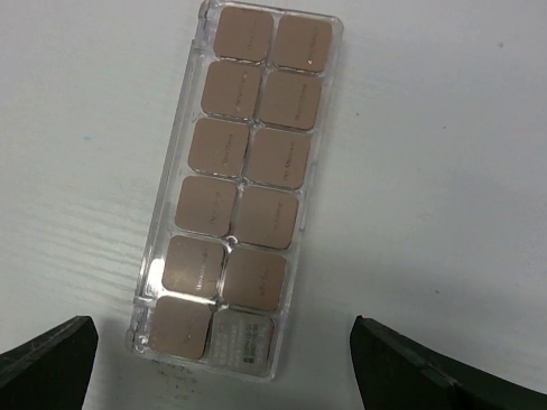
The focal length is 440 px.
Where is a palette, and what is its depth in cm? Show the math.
Pixel: (213, 295)
Opposite edges: (163, 173), (307, 200)
Size in pixels = √((307 - 163)² + (200 - 173)²) = 147 px
Actual size ≈ 5.2 cm
Distance = focal length × actual size / size in pixels = 440 × 5.2 / 147 = 15.6 cm
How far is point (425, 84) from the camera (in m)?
0.156
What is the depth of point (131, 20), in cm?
16.6
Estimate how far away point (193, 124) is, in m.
0.160
